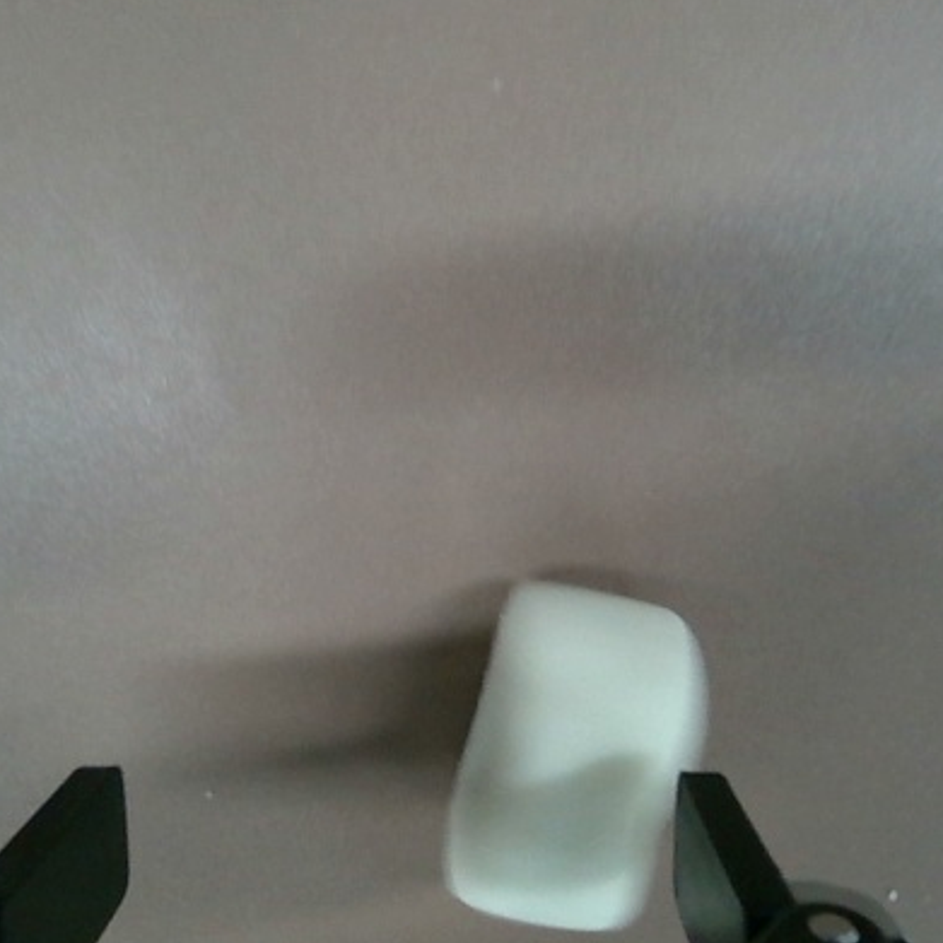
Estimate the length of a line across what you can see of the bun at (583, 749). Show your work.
True span ≈ 6.2 cm
Edges: (535, 925), (624, 600)
Span in the image = sqrt((624 - 535)^2 + (925 - 600)^2) = 337 px
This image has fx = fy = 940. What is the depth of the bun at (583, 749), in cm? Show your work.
Depth = focal length * true span / span in the image = 940 * 6.2 / 337 = 17.3 cm
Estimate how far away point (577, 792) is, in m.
0.168
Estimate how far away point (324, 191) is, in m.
0.180
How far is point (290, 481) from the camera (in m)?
0.187
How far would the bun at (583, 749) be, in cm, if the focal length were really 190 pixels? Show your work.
Depth = focal length * true span / span in the image = 190 * 6.2 / 337 = 3.5 cm
